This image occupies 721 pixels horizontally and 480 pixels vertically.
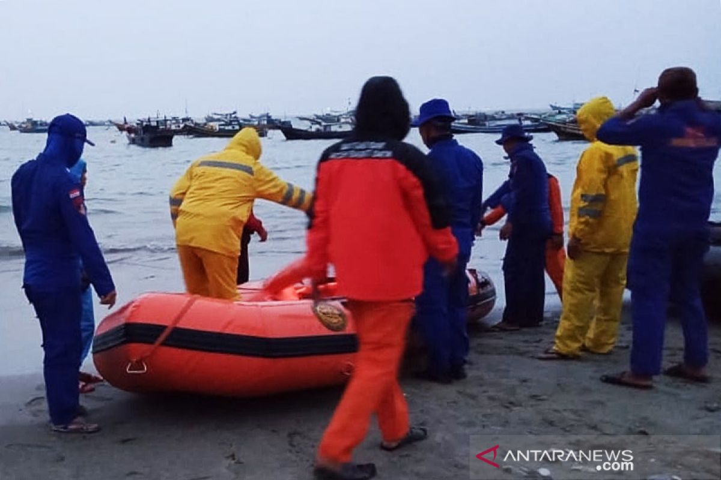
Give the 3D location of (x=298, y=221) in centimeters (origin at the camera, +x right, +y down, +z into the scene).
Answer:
(-129, -40, 1858)

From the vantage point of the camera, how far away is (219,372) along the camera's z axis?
14.9ft

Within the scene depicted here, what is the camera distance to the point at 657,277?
479 centimetres

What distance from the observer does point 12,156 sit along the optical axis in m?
52.5

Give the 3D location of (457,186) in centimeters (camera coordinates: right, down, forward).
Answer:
(58, -32, 530)

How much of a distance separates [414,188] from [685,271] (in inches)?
83.9

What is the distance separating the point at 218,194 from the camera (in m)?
5.43

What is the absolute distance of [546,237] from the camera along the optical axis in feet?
22.7

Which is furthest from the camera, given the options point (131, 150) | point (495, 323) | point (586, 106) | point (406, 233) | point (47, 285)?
point (131, 150)

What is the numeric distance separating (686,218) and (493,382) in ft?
4.76

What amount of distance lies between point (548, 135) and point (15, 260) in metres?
58.1

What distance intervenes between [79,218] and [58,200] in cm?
14

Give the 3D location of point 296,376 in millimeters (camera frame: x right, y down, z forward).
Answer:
(-342, 731, 4730)

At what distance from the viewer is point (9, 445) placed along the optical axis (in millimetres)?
4480

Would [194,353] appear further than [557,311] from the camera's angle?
No

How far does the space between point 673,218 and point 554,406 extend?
1.19 meters

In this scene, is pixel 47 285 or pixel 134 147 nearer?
pixel 47 285

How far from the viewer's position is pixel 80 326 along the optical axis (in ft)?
15.5

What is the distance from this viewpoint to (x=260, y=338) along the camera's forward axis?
182 inches

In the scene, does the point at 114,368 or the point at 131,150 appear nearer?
the point at 114,368

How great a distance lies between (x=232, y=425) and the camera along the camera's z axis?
15.3ft

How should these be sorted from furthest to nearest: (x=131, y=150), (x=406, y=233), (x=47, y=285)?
(x=131, y=150) → (x=47, y=285) → (x=406, y=233)

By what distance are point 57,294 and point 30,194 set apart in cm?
53
